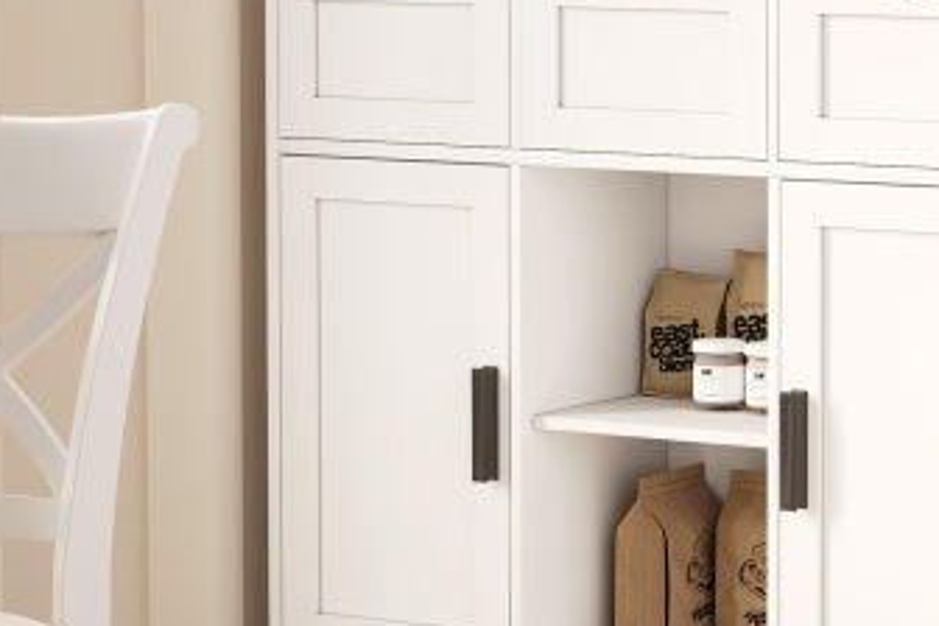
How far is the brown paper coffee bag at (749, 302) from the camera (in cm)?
613.0
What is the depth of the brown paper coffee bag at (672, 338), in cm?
623.4
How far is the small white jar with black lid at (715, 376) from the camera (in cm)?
601.4
